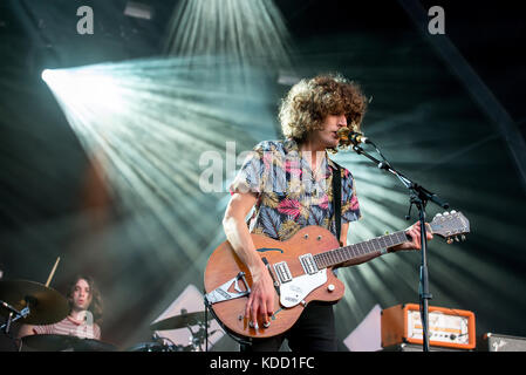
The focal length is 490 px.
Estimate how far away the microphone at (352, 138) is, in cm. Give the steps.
Opposite edges: (339, 144), (369, 139)
Physical size across the view ≈ 18.3 cm
Size in pixels = √((369 − 339)² + (144 − 139)²) = 30 px
Depth = focal length × physical size ÷ size in pixels = 490 × 18.3 ÷ 30 = 298.9 cm
